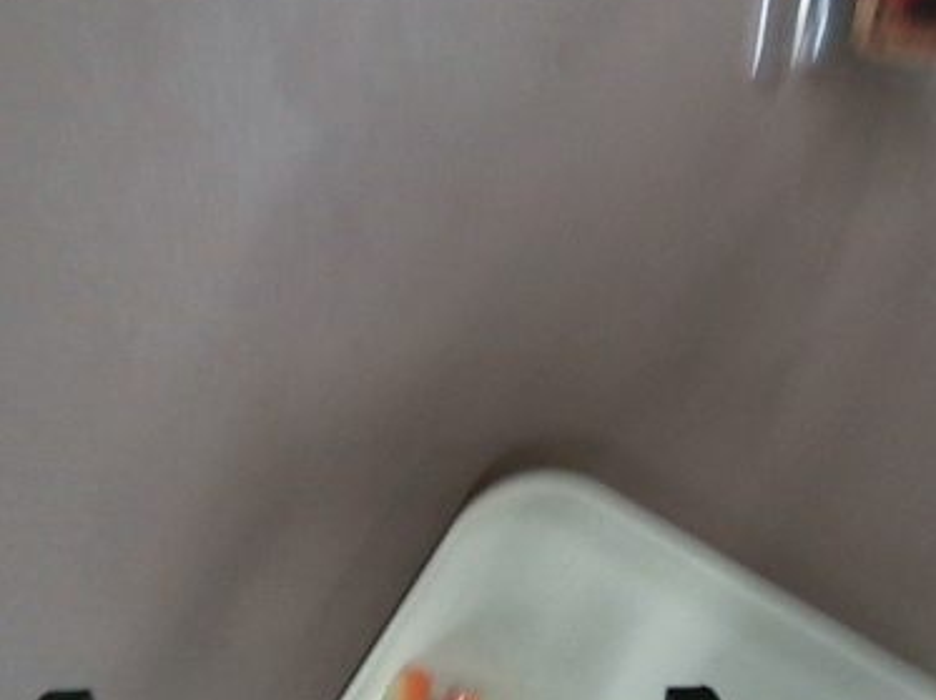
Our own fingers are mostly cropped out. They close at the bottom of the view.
Test item: indicate whether the tray @ (666, 631) is located left or right of the gripper. right
Approach-axis distance from fingertips to the tray @ (666, 631), please. [cm] 16.5 cm
